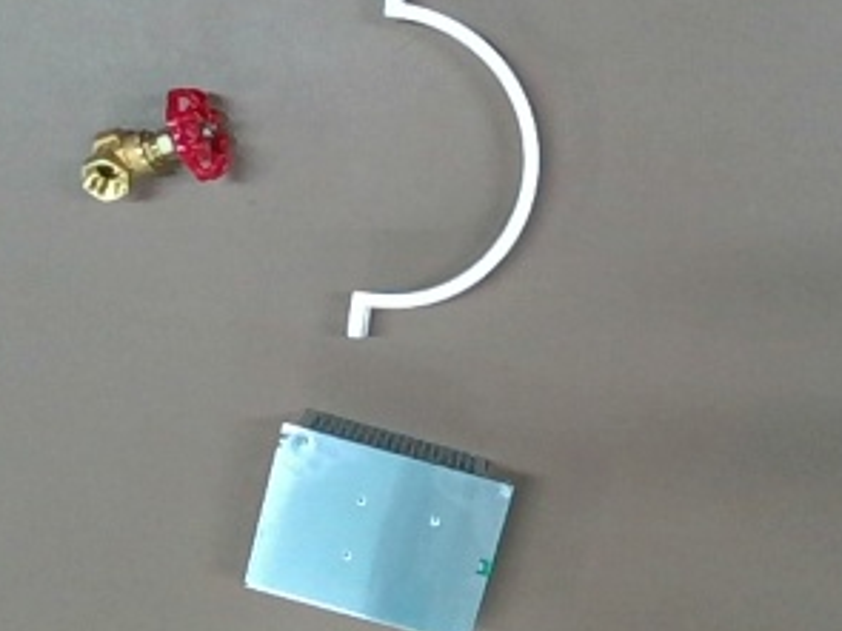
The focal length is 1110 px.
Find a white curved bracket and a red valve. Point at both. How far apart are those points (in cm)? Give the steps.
White curved bracket: pixel (401, 9), depth ≈ 57.5 cm
Red valve: pixel (192, 121), depth ≈ 57.4 cm
Difference in the image plane ≈ 12.3 cm
Depth difference = 57.5 − 57.4 = 0.1 cm
Distance = √(difference in the image plane² + depth difference²) = √(12.3² + 0.1²) = 12.3 cm
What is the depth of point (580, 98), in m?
0.600
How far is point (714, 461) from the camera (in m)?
0.629
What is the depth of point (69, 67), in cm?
60.8
